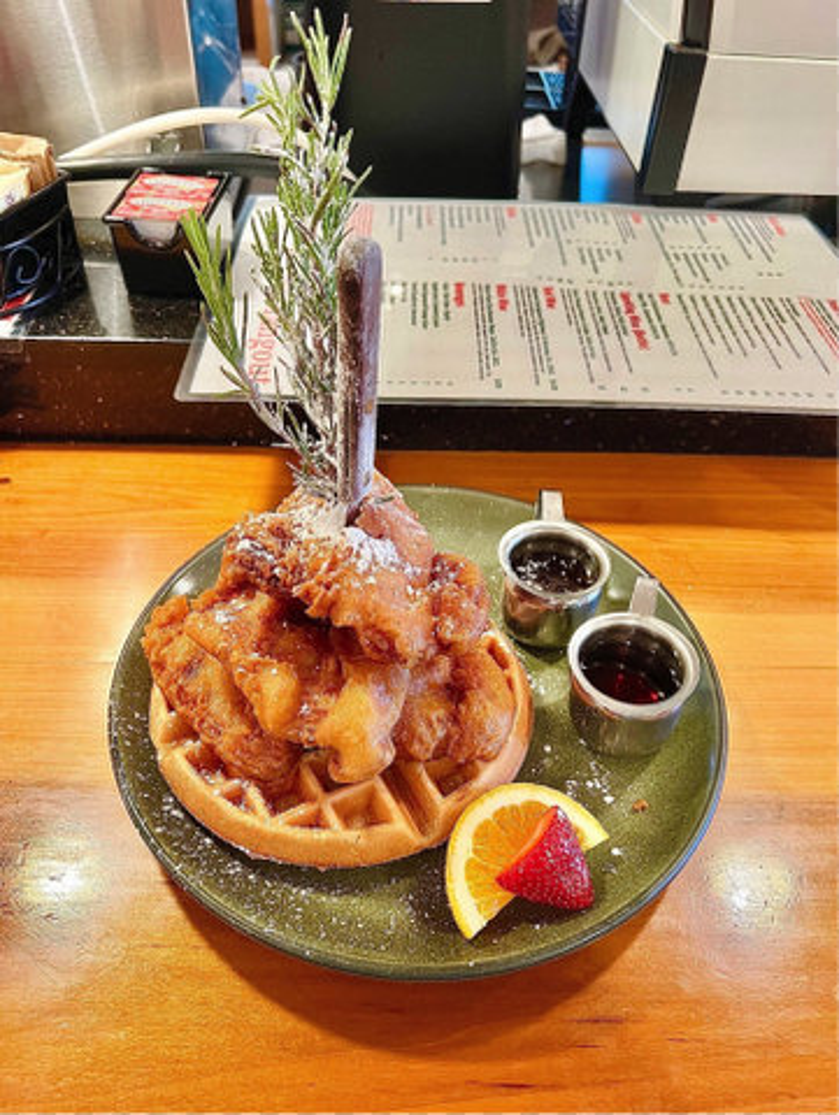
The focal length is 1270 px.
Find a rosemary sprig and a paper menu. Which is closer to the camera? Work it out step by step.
Rosemary sprig: at (293, 259), depth ≈ 46.4 cm
Paper menu: at (586, 307), depth ≈ 80.4 cm
Depths: 46.4 < 80.4
Closer: rosemary sprig
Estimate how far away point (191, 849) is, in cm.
53.1
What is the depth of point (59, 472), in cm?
77.1
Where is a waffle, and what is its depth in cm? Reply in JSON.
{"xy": [331, 804], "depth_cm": 53.6}
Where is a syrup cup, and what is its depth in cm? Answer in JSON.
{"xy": [630, 677], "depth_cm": 59.6}
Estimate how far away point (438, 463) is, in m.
0.780
